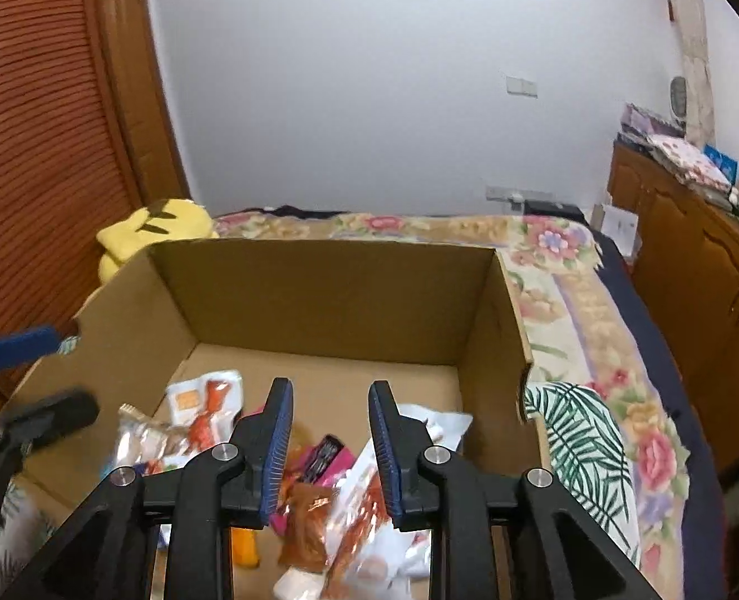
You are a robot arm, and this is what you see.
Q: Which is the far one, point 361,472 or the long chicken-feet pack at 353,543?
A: point 361,472
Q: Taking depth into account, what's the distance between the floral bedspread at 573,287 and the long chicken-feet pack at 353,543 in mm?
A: 869
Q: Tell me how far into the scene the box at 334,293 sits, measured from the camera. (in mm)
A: 271
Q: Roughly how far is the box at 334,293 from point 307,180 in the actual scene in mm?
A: 1721
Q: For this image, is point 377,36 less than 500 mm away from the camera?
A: No
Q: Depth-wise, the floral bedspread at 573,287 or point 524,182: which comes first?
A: floral bedspread at 573,287
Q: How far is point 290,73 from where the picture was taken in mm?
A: 1432
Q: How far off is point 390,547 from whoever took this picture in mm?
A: 172
